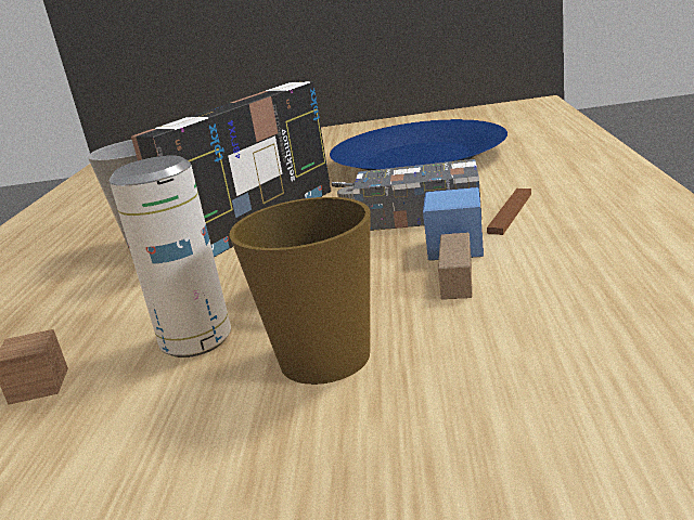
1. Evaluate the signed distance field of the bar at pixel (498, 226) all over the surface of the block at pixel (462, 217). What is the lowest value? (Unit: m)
0.006
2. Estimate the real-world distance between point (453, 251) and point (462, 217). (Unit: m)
0.046
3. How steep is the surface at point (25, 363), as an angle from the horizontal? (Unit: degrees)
90
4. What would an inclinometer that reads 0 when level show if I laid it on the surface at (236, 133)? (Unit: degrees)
90
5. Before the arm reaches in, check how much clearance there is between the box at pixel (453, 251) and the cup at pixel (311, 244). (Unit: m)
0.070
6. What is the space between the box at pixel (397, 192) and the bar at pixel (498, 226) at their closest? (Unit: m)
0.014
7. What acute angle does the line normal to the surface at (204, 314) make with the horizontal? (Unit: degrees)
0
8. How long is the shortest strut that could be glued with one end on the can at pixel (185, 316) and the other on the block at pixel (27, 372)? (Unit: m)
0.066
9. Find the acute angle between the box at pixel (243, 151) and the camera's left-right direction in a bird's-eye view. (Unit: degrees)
55
